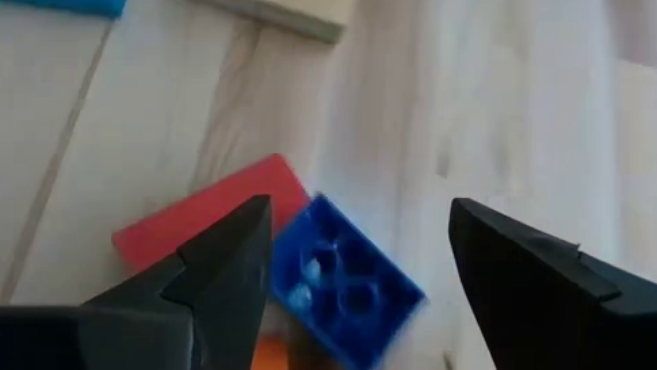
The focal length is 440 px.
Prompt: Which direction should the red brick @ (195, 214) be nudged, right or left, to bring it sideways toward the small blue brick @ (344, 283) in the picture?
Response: Right.

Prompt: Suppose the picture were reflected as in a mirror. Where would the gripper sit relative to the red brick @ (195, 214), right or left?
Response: Left.

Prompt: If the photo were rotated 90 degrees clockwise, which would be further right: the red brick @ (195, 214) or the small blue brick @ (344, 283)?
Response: The red brick.

